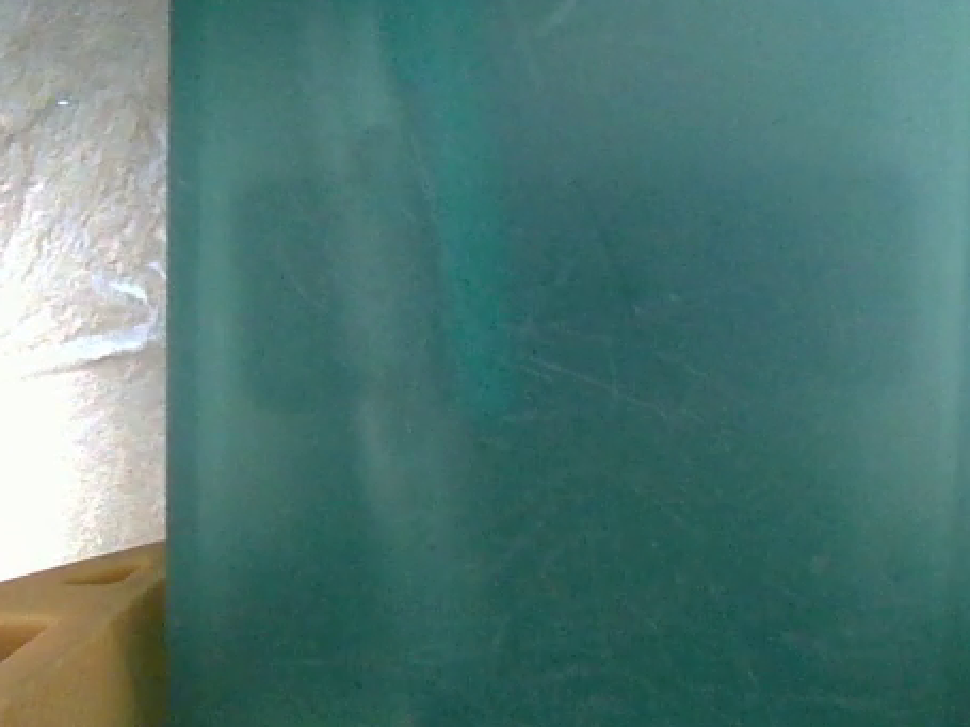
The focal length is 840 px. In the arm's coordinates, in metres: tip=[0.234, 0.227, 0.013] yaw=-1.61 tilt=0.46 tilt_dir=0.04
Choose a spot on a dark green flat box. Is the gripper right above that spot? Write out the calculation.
Dark green flat box: at (591, 301)
Going straight down, the gripper lands at: (614, 593)
Offset right in the image ≈ 0.000 m
Offset up in the image ≈ 0.034 m
Image right, in the arm's axes = (cos(yaw), sin(yaw)) = (cos(-1.61), sin(-1.61)) = (-0.039, -0.999)
Image up, in the arm's axes = (-sin(yaw), cos(yaw)) = (0.999, -0.039)
Move = offset right * image right + offset up * image up = 0.000 * (-0.039, -0.999) + 0.034 * (0.999, -0.039) = (0.034, -0.001) m
Target = tip + move = (0.234, 0.227) + (0.034, -0.001) = (0.268, 0.226) m
Length of the move = sqrt(0.034^2 + (-0.001)^2) = 0.034 m
Lined up (within 0.02 m)? 0.034 >= 0.02, so no
